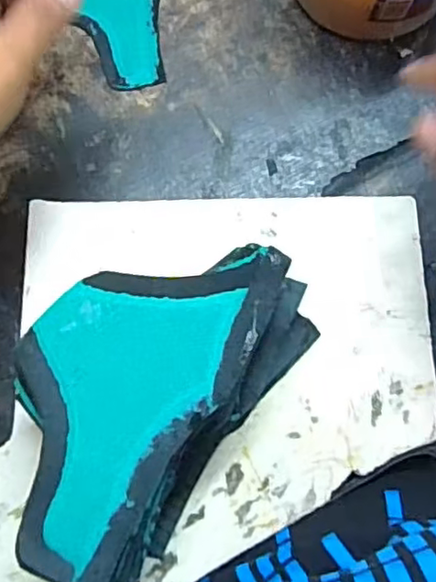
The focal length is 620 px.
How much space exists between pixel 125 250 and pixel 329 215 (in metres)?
0.12

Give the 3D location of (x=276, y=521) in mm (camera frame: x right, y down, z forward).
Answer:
(29, 111, 327)

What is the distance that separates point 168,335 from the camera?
26.5 centimetres

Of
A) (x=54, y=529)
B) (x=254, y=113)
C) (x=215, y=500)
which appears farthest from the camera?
(x=254, y=113)

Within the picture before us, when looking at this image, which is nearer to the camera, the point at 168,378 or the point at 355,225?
the point at 168,378

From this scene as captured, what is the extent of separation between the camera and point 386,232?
1.139 ft

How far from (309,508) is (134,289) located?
0.481 feet

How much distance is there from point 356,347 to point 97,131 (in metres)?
0.20

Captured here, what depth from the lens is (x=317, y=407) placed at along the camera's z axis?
1.092ft

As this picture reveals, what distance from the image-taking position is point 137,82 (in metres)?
0.38

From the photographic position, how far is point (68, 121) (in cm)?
38.4

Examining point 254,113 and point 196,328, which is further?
point 254,113

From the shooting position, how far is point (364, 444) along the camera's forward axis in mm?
330

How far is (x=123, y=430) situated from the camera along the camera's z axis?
0.843ft

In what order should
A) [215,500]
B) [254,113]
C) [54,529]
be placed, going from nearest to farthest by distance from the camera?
[54,529] < [215,500] < [254,113]

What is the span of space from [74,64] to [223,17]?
104 mm

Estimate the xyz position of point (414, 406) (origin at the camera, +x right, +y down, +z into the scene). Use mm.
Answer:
(103, 58, 333)

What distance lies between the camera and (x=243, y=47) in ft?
1.27

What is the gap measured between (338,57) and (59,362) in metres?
0.26

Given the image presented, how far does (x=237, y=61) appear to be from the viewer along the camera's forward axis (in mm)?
385

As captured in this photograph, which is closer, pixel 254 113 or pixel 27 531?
pixel 27 531

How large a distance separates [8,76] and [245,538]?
0.798ft

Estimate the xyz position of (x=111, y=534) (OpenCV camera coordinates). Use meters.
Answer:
(-0.040, 0.091, 0.254)
